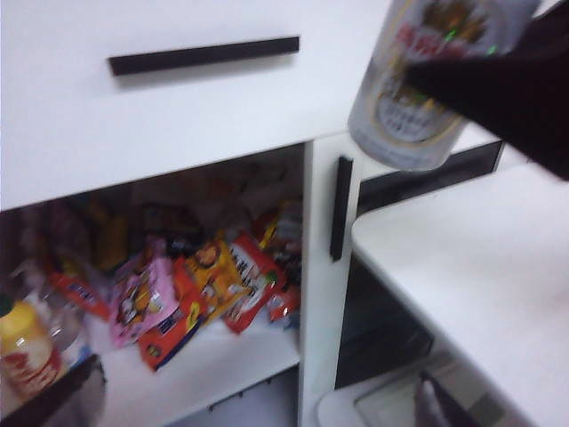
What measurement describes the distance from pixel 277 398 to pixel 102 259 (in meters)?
0.551

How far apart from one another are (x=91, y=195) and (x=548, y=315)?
2.648 ft

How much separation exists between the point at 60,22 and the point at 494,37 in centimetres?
25.6

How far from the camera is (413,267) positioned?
42.1 centimetres

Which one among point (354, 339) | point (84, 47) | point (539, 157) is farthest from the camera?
point (354, 339)

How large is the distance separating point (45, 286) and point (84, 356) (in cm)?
12.7

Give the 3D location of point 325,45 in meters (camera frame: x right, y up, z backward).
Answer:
(0.030, 0.150, -0.360)

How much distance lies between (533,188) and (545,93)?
44.3 cm

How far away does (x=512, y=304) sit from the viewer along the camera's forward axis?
380 millimetres

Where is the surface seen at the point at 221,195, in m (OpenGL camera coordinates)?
(-0.160, 0.044, -0.918)

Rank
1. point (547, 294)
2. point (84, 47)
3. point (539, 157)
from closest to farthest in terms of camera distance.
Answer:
point (539, 157), point (84, 47), point (547, 294)

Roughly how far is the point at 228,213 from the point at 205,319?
0.979ft

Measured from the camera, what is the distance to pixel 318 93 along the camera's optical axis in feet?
1.257

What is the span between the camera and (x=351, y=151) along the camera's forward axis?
1.458 feet

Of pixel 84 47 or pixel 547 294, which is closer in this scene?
pixel 84 47

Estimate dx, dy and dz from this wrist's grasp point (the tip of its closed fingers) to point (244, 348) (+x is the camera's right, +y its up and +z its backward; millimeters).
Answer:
(-71, -185, -580)

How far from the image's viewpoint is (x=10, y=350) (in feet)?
1.581

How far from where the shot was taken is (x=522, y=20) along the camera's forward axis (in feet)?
0.546

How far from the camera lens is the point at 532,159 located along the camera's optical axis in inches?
6.80

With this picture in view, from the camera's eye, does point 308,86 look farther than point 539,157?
Yes

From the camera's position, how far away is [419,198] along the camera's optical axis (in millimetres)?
528

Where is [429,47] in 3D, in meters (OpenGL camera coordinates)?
(0.063, 0.077, -0.186)

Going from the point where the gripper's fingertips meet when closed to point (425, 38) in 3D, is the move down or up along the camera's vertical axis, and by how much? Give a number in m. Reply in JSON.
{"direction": "up", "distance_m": 0.119}

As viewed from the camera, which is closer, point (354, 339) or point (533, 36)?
point (533, 36)

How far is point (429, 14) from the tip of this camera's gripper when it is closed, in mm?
169

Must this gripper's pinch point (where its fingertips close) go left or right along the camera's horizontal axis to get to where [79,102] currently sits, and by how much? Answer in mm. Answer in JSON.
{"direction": "left", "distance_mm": 143}

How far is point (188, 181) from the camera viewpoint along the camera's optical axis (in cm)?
92.4
